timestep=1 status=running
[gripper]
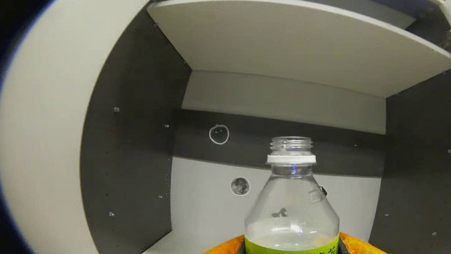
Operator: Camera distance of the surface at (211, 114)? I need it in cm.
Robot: 41.9 cm.
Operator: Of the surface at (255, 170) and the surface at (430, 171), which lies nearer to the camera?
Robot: The surface at (430, 171).
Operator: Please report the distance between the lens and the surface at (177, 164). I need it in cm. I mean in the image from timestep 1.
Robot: 42.1 cm.
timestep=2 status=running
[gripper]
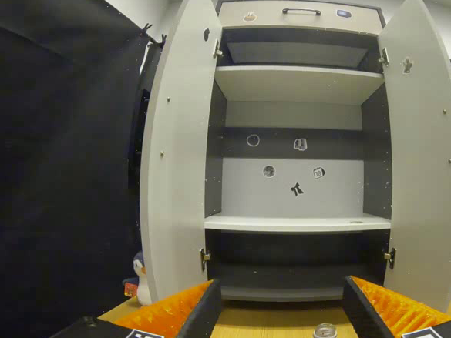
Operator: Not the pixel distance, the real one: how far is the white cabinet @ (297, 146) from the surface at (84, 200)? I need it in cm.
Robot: 86.8 cm.
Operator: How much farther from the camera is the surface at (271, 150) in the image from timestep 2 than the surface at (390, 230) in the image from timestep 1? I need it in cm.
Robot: 55.8 cm.
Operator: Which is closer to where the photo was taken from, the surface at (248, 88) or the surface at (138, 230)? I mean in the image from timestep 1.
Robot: The surface at (138, 230).
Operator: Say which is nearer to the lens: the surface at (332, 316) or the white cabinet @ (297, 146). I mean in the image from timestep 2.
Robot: The surface at (332, 316).
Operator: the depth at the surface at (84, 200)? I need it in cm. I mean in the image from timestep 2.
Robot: 89.8 cm.
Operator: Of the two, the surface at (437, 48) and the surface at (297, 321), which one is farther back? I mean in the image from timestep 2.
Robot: The surface at (297, 321).
